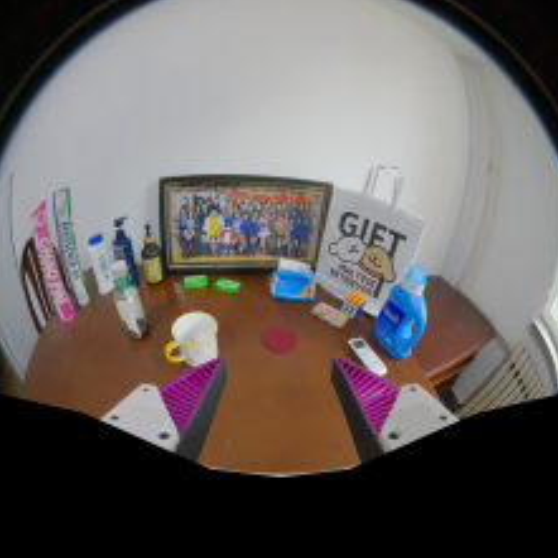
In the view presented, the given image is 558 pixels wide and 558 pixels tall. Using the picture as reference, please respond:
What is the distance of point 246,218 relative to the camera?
0.726m

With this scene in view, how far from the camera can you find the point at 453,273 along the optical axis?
1071mm

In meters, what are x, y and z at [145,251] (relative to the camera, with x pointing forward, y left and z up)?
(0.603, 0.425, 0.087)

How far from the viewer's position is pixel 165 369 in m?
0.409

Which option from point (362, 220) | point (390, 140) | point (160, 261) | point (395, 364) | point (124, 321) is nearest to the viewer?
point (124, 321)

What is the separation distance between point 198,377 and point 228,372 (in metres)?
0.358

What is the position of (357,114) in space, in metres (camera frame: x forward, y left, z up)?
(0.635, -0.302, 0.637)

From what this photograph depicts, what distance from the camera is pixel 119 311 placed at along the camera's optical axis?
1.339 ft

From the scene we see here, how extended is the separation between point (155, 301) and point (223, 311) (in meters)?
0.221

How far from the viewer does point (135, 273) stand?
2.066 feet

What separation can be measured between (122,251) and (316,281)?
2.197 ft

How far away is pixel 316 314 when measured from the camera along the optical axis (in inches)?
24.47

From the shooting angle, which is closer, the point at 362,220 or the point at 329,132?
the point at 362,220

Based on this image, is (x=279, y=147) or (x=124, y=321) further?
(x=279, y=147)

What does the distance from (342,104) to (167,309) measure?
3.051 ft

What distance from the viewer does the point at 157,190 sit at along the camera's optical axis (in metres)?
0.652

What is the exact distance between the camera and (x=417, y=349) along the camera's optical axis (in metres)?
0.628

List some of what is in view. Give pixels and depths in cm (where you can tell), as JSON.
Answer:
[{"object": "white paper bag", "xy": [372, 243], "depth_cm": 58.8}, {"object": "small white box", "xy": [329, 311], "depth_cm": 62.6}, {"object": "white mug", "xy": [193, 339]}, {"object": "blue jug-like bottle", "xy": [400, 311], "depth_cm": 48.4}, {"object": "round wooden bench", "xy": [276, 412], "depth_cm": 37.0}, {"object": "framed group photograph", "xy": [246, 220], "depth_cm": 72.9}]
